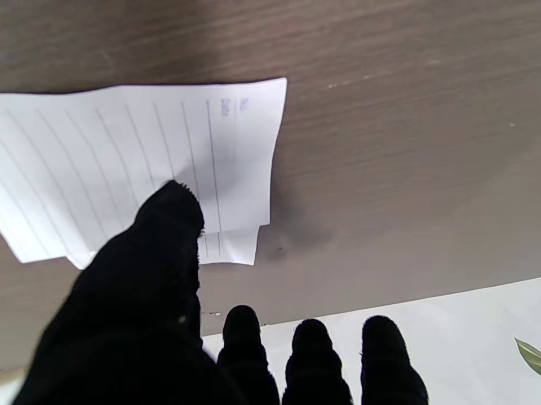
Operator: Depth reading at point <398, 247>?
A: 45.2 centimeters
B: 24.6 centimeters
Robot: B
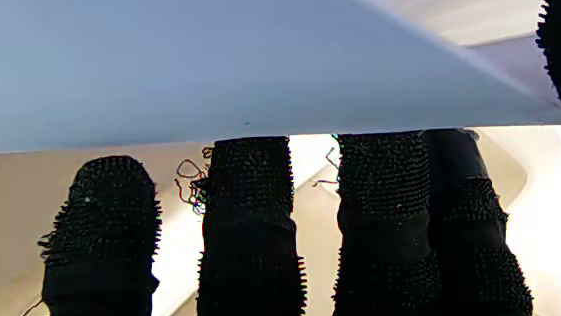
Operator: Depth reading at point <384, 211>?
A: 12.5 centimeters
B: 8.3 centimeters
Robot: A
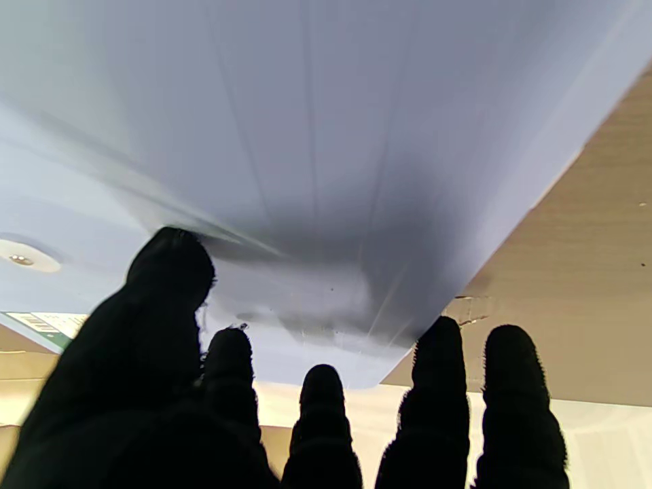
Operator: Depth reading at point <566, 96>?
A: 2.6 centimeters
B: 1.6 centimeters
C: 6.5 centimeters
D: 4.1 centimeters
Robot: C
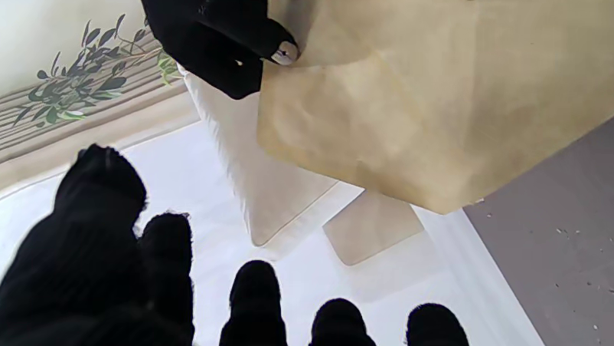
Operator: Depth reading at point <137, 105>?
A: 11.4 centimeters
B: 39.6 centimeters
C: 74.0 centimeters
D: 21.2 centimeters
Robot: C
